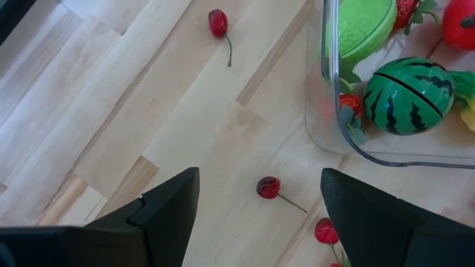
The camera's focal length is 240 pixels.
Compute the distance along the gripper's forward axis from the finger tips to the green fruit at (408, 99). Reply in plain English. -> Looking down the gripper's axis, the fingertips are behind the green fruit at (408, 99) by 7.7 centimeters.
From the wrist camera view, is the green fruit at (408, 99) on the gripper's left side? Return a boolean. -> False
